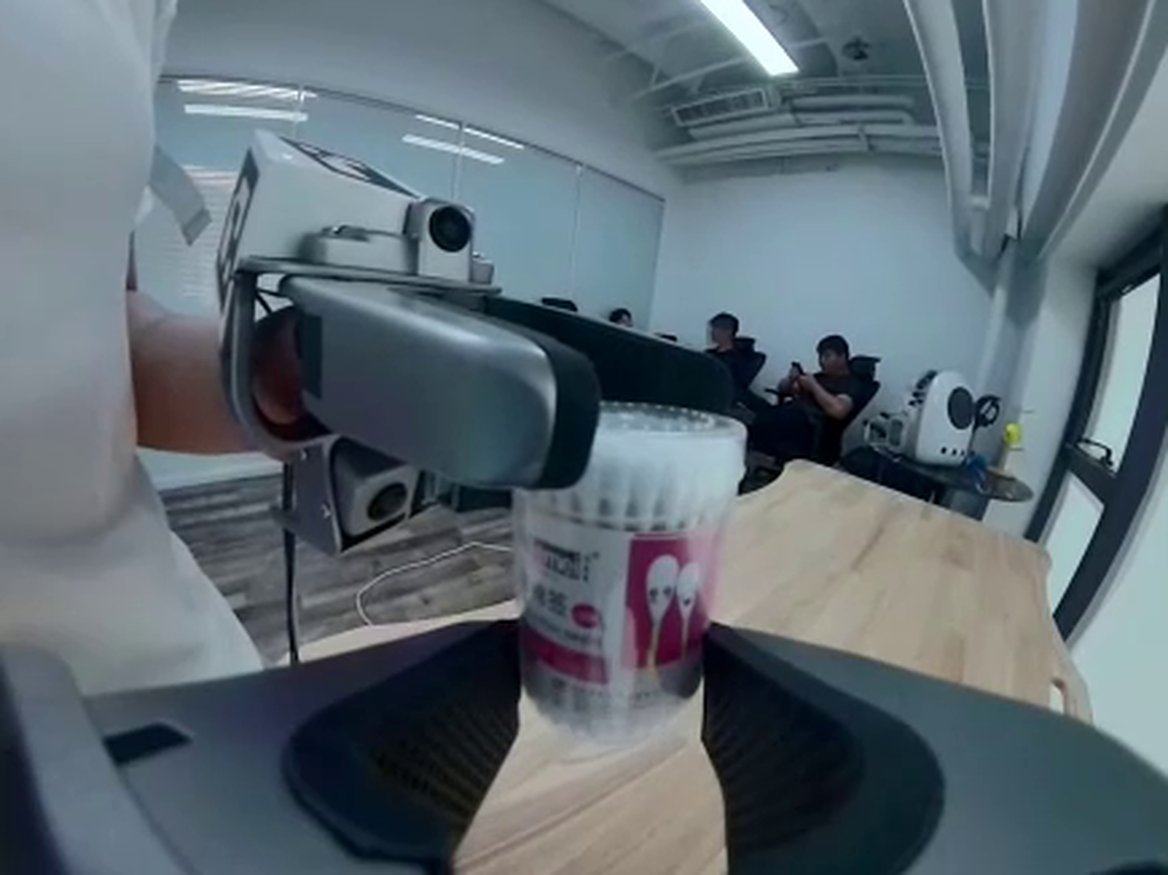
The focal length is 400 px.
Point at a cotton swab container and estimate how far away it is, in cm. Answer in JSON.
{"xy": [613, 554], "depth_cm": 7.5}
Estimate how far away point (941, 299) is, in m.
2.519
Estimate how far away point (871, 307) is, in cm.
288.8
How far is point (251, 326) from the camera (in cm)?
9.4
